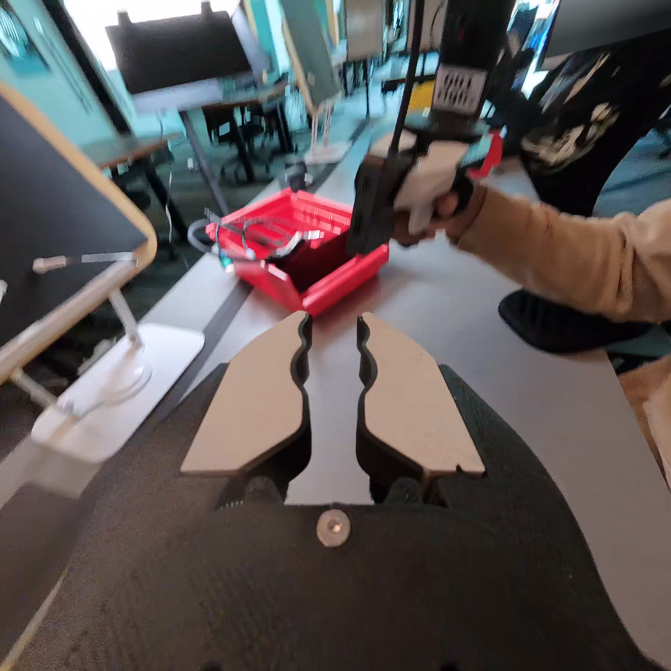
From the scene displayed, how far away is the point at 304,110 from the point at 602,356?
5.486m

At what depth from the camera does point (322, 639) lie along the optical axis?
38 millimetres

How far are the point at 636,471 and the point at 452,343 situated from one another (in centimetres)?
22.2

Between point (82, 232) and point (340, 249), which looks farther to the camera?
point (340, 249)

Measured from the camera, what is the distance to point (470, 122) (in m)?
0.243

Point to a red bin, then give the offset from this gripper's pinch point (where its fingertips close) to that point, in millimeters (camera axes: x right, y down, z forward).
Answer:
(327, 290), offset (-13, -63, 309)

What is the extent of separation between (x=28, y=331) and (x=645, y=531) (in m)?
0.611

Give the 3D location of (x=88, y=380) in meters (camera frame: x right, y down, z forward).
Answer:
(-0.395, 0.071, 0.451)

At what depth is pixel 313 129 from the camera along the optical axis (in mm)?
1017

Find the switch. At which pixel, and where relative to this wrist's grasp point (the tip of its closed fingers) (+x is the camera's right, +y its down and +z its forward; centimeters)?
[370,207], offset (2.1, -6.6, 2.0)

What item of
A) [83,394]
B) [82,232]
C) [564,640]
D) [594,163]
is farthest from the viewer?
[594,163]

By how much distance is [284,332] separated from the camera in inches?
4.32

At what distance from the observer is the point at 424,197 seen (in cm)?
19.0

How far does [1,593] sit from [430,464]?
0.469 metres

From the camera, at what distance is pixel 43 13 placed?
332.3 centimetres

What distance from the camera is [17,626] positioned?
0.259m

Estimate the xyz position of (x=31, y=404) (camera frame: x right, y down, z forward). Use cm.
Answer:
(-148.8, 33.6, 137.9)

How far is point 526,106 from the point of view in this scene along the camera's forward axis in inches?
30.81

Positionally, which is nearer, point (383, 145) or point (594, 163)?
point (383, 145)

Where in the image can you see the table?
(453, 363)
